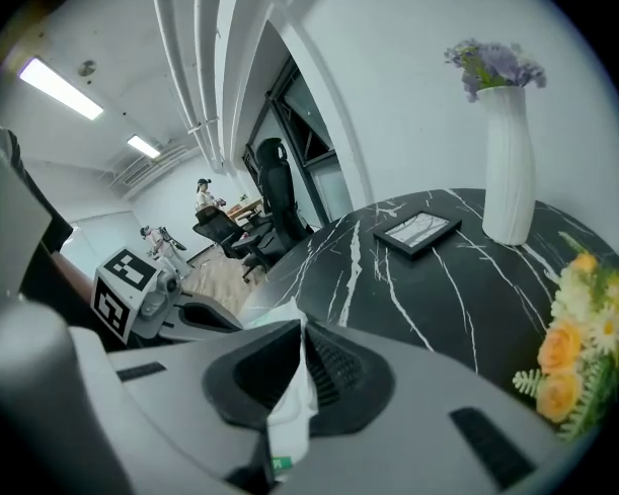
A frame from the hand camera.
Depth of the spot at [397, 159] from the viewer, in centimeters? 50.6 centimeters
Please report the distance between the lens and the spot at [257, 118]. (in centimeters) 167.0 centimeters
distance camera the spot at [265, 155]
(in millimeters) 863 millimeters
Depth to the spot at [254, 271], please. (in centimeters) 199.1 centimeters
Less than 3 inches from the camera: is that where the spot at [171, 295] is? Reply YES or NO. NO
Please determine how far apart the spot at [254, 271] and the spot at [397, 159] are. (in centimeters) 196.5 centimeters
